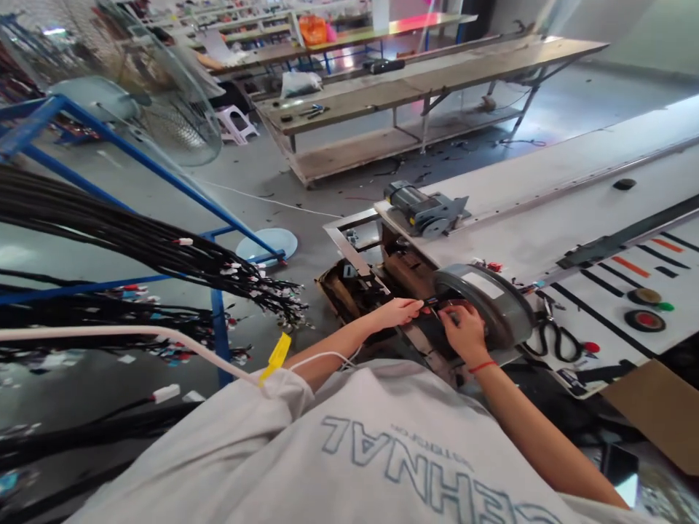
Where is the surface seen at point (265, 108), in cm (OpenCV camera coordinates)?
(-55.9, -137.1, 159.4)

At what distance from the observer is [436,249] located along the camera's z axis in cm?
64.5

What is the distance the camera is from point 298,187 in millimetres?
2324

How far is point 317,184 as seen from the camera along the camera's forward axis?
219.7cm

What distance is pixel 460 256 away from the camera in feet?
2.019

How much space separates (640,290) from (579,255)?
199 millimetres

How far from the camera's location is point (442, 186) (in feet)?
2.674

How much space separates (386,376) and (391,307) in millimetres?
152

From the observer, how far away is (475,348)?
373mm

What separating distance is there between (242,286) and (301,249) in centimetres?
119.7

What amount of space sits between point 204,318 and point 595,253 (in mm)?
1407

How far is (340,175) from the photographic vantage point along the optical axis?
218.7cm

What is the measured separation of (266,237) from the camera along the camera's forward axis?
191.5cm

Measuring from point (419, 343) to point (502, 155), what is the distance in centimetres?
281.4

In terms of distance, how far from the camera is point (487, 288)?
36.8cm

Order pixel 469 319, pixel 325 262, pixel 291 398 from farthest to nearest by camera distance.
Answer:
pixel 325 262
pixel 469 319
pixel 291 398

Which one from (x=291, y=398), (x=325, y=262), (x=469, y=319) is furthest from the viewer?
(x=325, y=262)

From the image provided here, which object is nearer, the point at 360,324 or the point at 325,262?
the point at 360,324

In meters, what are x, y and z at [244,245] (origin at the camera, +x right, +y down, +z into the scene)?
(-0.874, -0.184, 2.024)

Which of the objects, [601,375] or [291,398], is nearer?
[291,398]

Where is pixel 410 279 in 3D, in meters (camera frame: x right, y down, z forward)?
(0.235, 0.089, 0.856)

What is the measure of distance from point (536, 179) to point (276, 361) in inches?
39.87
